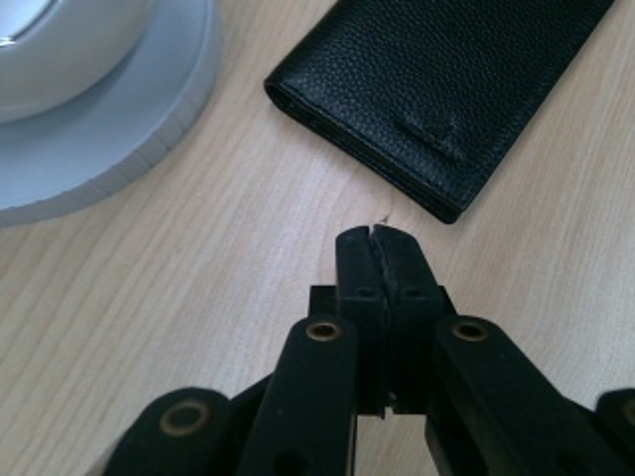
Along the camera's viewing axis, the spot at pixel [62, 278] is 0.169 meters out.
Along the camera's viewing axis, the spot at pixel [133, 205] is 0.176 meters out.
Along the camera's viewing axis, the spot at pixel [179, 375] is 0.157 meters out.
